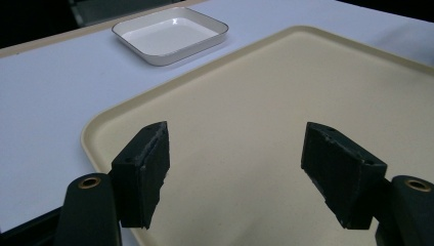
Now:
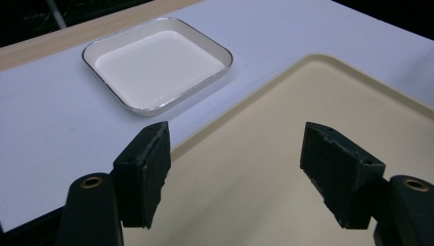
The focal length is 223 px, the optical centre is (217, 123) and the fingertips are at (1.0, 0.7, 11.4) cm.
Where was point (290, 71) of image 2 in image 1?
[276, 36]
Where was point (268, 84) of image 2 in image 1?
[255, 42]
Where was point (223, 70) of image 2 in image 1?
[218, 35]
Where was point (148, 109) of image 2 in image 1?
[160, 55]
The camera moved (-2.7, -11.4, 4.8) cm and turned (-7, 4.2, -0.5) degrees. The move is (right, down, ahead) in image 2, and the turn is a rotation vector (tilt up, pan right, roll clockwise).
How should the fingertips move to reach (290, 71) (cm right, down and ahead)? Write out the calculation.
In image 1: (276, 36)
Lens distortion: small
Corrected for the turn = (276, 36) rotated by (7, -4.2, 0.5) degrees = (263, 5)
Parallax in y = 5 - 71 = -66 px
Pixels from centre = 5 - 123 = -118 px
Depth = (focal length * move down - pixels from centre * move ahead) / parallax = (223 * (-11.4) - (-118) * 4.8) / (-66) = (-2542.2 - (-566.4)) / (-66) = -1975.8 / (-66) = 29.9 cm
Right of the camera = (x - centre x) * depth / focal length = (290 - 217) * 29.9 / 223 = 9.8 cm
Down from the camera = (y - centre y) * depth / focal length = (71 - 123) * 29.9 / 223 = -7.0 cm
Offset = (right, down, depth) - fingertips = (9.8, -7.0, 29.9) - (1.0, 0.7, 11.4) = (8.8, -7.7, 18.5) cm
Between the fingers? no
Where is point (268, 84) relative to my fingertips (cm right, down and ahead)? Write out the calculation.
In image 1: (255, 42)
Lens distortion: small
Corrected for the turn = (255, 42) rotated by (7, -4.2, 0.5) degrees = (241, 11)
Parallax in y = 11 - 84 = -73 px
Pixels from centre = 11 - 123 = -112 px
Depth = (focal length * move down - pixels from centre * move ahead) / parallax = (223 * (-11.4) - (-112) * 4.8) / (-73) = (-2542.2 - (-537.6)) / (-73) = -2004.6 / (-73) = 27.5 cm
Right of the camera = (x - centre x) * depth / focal length = (268 - 217) * 27.5 / 223 = 6.3 cm
Down from the camera = (y - centre y) * depth / focal length = (84 - 123) * 27.5 / 223 = -4.8 cm
Offset = (right, down, depth) - fingertips = (6.3, -4.8, 27.5) - (1.0, 0.7, 11.4) = (5.3, -5.5, 16.1) cm
Between the fingers? no
